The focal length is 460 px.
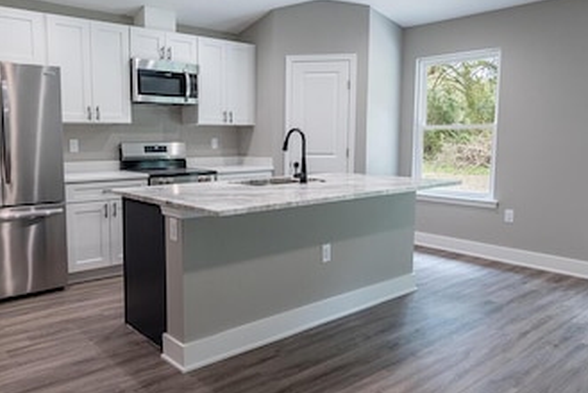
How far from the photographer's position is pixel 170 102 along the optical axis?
177 inches

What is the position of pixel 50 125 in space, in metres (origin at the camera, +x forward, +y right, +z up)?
(3.32, -1.89, 0.54)

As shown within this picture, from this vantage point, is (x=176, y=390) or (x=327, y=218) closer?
(x=176, y=390)

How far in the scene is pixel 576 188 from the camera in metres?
4.54

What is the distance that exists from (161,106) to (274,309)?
2.84m

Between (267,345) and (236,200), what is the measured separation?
0.99 meters

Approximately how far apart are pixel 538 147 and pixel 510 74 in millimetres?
760

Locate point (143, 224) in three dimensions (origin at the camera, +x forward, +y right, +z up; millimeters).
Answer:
(2616, -895, -161)

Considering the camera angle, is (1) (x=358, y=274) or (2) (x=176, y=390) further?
(1) (x=358, y=274)

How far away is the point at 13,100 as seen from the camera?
3.08 metres

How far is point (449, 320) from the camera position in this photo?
3.33 m

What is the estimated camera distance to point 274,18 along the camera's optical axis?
4909 millimetres

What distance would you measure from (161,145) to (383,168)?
2.45 m

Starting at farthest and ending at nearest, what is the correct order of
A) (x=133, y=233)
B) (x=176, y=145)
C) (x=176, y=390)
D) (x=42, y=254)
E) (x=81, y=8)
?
(x=176, y=145)
(x=81, y=8)
(x=42, y=254)
(x=133, y=233)
(x=176, y=390)

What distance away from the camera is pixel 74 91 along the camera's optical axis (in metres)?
3.85

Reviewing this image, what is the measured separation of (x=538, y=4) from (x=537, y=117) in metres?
1.02

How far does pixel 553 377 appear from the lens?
8.67 ft

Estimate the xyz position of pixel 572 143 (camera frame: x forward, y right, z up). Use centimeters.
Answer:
(453, 240, 48)

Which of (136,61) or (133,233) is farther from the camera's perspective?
(136,61)

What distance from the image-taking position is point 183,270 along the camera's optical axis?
2.36 meters

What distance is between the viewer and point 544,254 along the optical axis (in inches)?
187

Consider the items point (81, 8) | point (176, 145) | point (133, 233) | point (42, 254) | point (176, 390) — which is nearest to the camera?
point (176, 390)

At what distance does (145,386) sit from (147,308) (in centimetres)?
56
